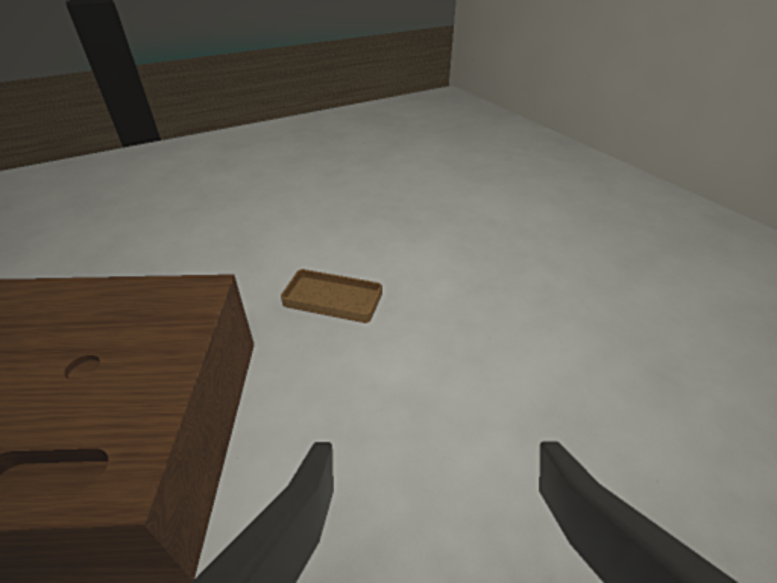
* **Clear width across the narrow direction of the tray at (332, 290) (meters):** 0.037
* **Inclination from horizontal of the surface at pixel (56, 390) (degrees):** 0
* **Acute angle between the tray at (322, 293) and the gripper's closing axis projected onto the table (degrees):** 15
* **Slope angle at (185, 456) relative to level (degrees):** 90
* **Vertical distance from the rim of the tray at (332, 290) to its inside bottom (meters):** 0.008
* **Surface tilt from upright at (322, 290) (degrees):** 90
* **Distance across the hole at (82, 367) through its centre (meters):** 0.017
